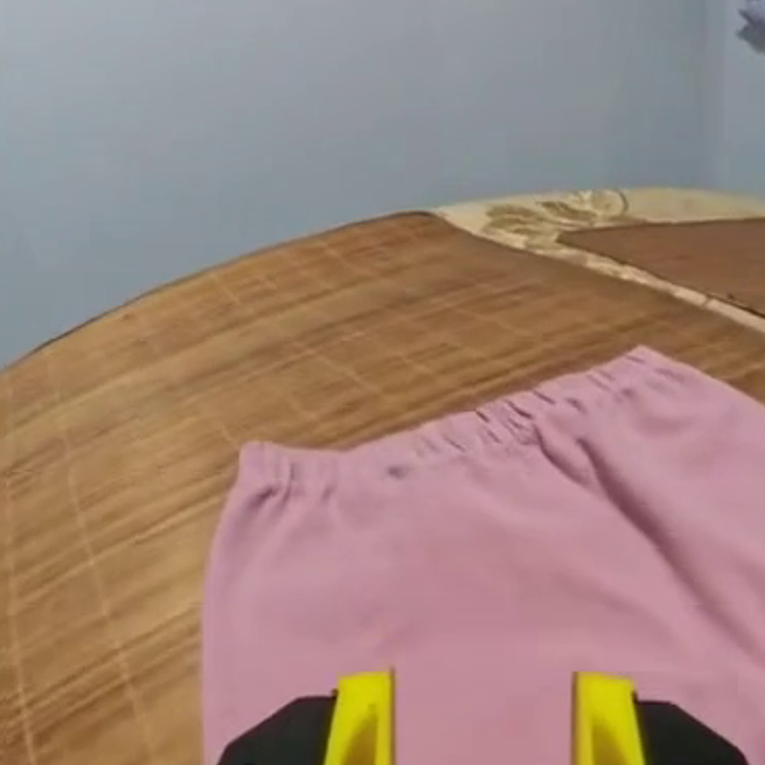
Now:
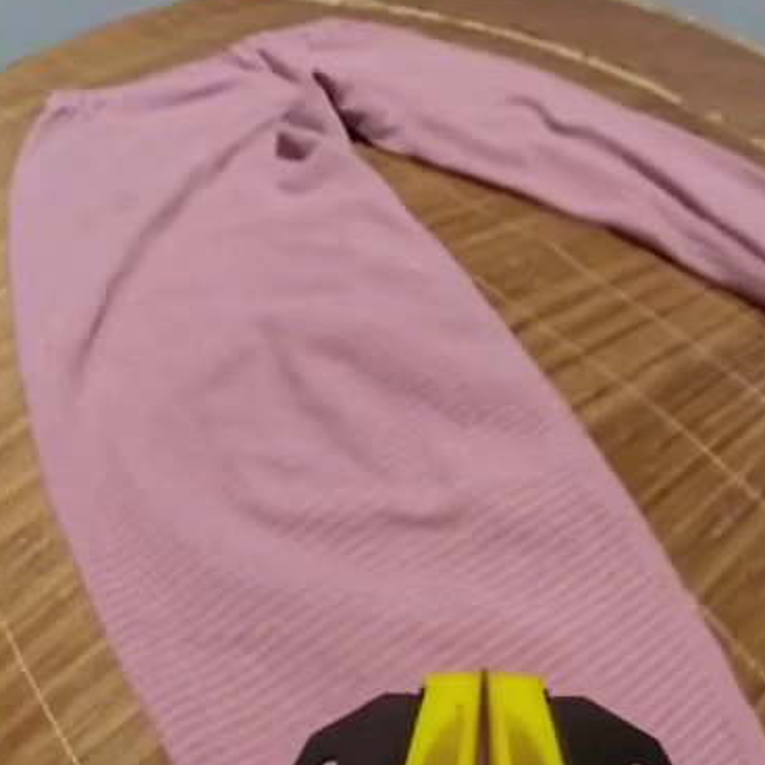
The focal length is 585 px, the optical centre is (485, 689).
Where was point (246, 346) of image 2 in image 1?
out of view
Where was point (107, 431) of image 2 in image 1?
out of view
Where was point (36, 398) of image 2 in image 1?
out of view
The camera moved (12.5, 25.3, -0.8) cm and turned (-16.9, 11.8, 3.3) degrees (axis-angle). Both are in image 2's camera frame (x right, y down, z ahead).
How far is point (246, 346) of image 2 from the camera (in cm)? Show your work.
Same point in image 1: out of view, so can't triangulate
Estimated depth ≈ 23.7 cm
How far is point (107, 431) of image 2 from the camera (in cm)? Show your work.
Same point in image 1: out of view, so can't triangulate
Estimated depth ≈ 21.5 cm
